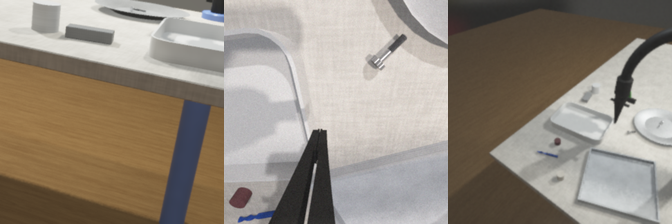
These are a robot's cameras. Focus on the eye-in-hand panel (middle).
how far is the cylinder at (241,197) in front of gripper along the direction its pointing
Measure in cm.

around 6.1 cm

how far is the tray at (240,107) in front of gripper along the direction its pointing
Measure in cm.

around 7.9 cm

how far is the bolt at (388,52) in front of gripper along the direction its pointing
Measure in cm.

around 6.5 cm

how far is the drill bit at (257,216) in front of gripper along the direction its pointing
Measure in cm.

around 7.0 cm

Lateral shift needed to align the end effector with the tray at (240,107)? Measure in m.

0.124 m to the left

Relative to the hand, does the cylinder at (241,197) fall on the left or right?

left

